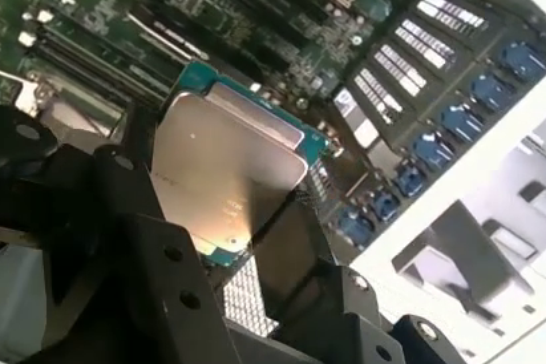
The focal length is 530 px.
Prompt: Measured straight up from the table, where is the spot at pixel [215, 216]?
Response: approx. 0.259 m

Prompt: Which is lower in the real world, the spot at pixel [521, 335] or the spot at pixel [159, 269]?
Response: the spot at pixel [521, 335]

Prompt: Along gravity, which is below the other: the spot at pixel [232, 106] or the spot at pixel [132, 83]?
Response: the spot at pixel [132, 83]

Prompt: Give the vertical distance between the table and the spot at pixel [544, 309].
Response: approx. 0.000 m

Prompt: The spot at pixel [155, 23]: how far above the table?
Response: approx. 0.083 m

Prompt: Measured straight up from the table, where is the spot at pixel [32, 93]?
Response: approx. 0.023 m

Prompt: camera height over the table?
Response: approx. 0.381 m

